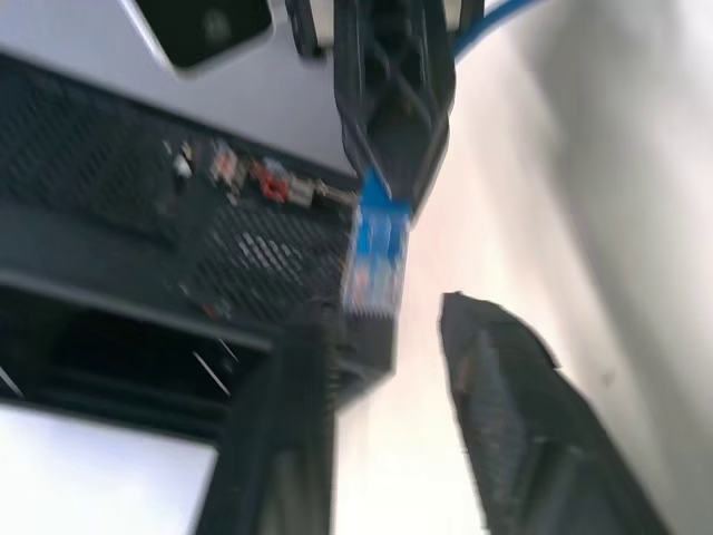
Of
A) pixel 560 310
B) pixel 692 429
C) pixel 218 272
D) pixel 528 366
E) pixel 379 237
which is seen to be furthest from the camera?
pixel 218 272

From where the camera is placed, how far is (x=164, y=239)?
1.065 feet

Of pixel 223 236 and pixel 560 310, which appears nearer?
pixel 560 310

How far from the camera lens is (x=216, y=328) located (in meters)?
0.300

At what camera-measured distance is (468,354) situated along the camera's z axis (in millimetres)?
82

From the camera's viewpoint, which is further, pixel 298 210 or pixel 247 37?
pixel 298 210

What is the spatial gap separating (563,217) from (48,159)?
42.3 centimetres

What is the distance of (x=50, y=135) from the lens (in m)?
0.402

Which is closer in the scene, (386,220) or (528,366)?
(528,366)

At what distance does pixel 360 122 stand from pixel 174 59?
0.071 metres

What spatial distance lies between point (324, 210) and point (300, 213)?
0.024 meters

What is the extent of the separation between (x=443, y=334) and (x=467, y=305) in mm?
12

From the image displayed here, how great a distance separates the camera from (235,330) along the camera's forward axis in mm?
304

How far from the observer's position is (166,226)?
328mm

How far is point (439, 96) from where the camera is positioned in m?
0.102

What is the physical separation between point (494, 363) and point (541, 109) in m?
0.188

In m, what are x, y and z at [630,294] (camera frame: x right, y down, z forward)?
(0.090, 0.008, 0.144)

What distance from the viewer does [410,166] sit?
0.098m

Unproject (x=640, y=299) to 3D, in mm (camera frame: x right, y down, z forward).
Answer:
(91, 9, 140)

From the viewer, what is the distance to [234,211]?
0.357 m

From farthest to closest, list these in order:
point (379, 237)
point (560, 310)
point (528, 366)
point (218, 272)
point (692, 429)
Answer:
point (218, 272) → point (560, 310) → point (692, 429) → point (379, 237) → point (528, 366)

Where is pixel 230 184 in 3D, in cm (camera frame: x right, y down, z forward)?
(-10.7, -7.3, 37.0)
